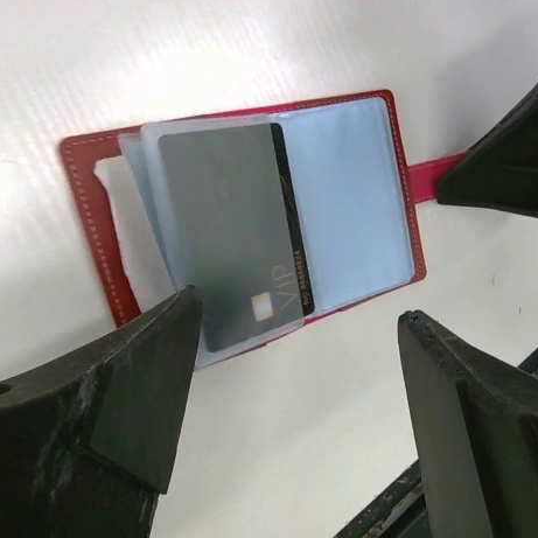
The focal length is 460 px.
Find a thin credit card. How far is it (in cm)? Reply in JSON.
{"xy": [242, 257], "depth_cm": 18.7}
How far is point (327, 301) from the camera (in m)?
0.22
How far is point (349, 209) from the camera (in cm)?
22.1
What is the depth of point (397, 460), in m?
0.27
